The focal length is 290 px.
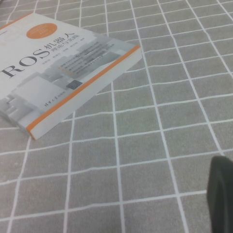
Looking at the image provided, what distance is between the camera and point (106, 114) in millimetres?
320

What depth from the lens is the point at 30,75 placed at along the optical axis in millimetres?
363

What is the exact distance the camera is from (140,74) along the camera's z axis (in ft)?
1.19

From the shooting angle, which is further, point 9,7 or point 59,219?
point 9,7

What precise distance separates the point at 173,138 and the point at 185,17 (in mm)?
248

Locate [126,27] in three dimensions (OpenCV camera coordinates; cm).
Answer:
(1.6, -13.9, 46.1)

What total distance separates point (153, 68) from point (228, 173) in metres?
0.28

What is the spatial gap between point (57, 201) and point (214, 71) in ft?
0.74

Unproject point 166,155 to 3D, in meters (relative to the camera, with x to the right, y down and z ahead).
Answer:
(0.045, 0.035, 0.264)

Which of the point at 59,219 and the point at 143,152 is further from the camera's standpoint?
the point at 143,152

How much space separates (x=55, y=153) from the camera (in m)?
0.29

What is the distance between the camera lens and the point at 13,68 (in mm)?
386

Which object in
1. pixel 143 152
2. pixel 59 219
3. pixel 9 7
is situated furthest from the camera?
pixel 9 7

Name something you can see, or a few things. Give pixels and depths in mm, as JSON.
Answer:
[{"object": "book", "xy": [55, 67], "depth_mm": 369}]

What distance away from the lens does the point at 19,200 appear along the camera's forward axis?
25.8 cm

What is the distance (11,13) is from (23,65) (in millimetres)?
241

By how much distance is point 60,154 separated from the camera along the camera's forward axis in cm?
28.9

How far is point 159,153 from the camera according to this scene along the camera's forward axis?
268 mm
